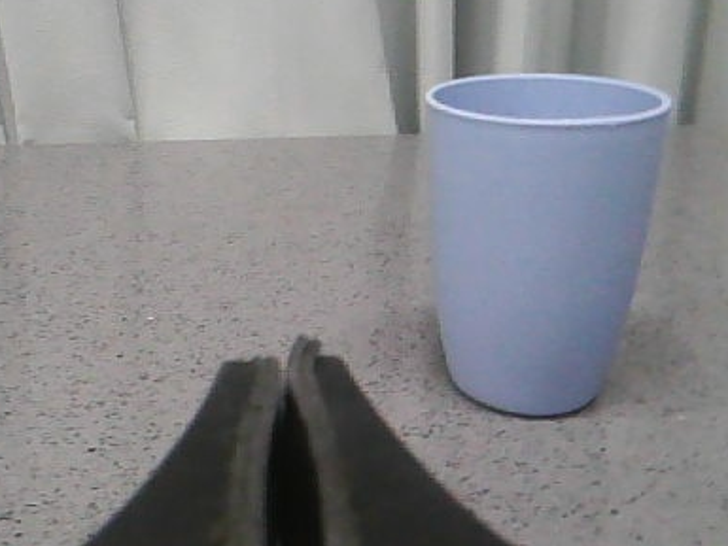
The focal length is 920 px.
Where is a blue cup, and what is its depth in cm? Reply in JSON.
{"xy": [545, 161], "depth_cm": 27.6}
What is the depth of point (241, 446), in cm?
9.4
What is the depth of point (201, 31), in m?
0.673
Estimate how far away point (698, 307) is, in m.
0.399
